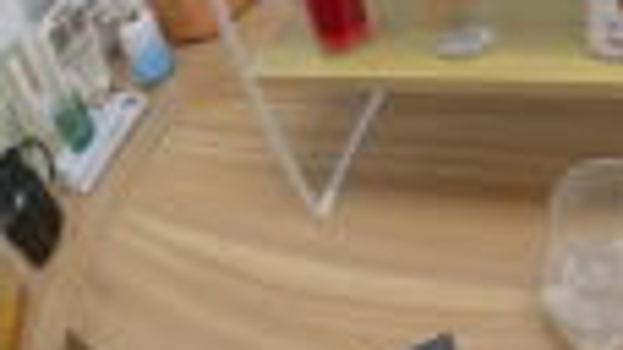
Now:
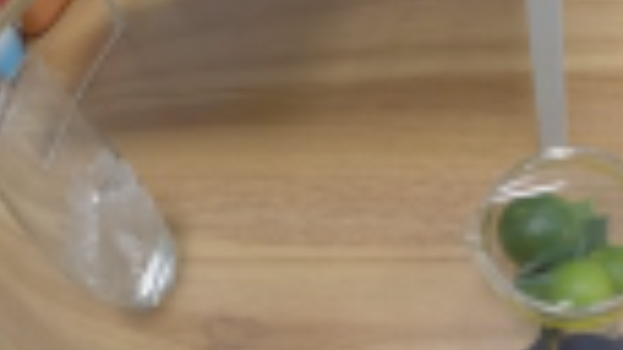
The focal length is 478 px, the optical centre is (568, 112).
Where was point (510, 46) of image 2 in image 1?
out of view
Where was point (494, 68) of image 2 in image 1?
out of view
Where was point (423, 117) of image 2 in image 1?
out of view
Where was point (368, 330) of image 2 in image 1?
out of view
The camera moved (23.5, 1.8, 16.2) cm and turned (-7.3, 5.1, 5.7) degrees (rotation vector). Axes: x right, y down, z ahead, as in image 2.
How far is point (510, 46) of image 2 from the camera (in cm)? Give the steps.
Match in image 1: out of view, so can't triangulate
Estimated depth ≈ 28.2 cm
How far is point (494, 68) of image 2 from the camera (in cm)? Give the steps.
Match in image 1: out of view, so can't triangulate
Estimated depth ≈ 27.0 cm
